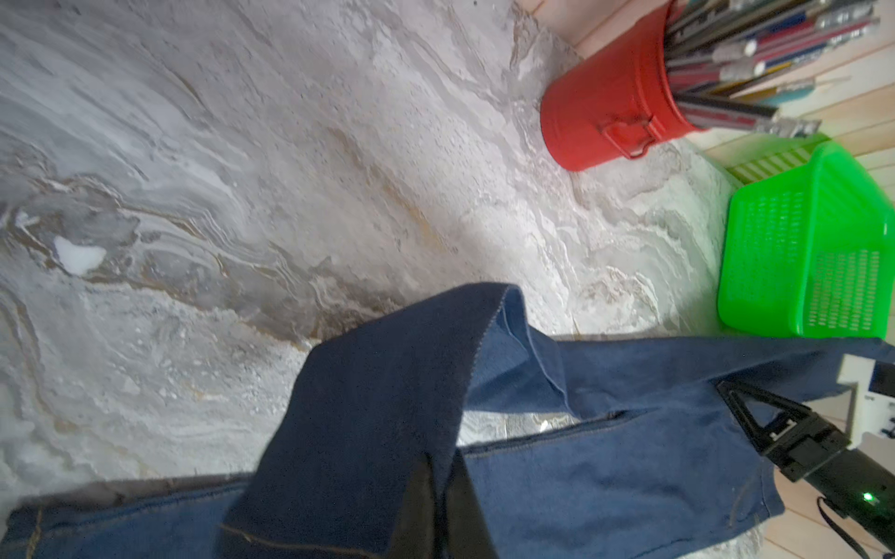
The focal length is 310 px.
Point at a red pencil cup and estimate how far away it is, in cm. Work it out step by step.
Location: (610, 111)
Endpoints: (598, 51), (647, 151)
Size in pixels = √((647 - 598)² + (151 - 51)²) = 111 px
True size ≈ 8.7 cm
Depth = focal length × true size / size in pixels = 310 × 8.7 / 111 = 24.3 cm
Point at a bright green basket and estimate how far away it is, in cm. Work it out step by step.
Location: (809, 247)
Endpoints: (805, 336), (810, 159)
Size in pixels = √((810 - 805)² + (336 - 159)²) = 177 px
True size ≈ 20.6 cm
Depth = focal length × true size / size in pixels = 310 × 20.6 / 177 = 36.1 cm
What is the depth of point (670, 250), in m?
0.42
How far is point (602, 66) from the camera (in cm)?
25.4
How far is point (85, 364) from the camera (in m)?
0.18
